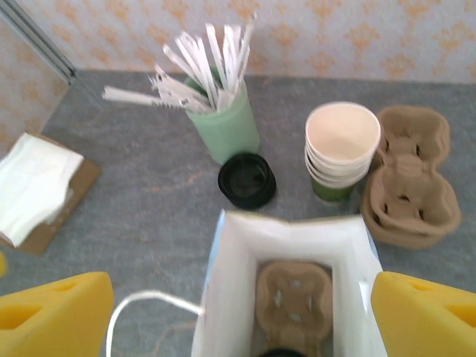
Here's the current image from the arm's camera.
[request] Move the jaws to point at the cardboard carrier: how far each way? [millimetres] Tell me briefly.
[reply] Move 73 mm right and 276 mm down.
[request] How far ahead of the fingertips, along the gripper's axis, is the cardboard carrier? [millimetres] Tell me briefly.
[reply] The cardboard carrier: 229 mm.
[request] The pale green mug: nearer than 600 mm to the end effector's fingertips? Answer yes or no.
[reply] yes
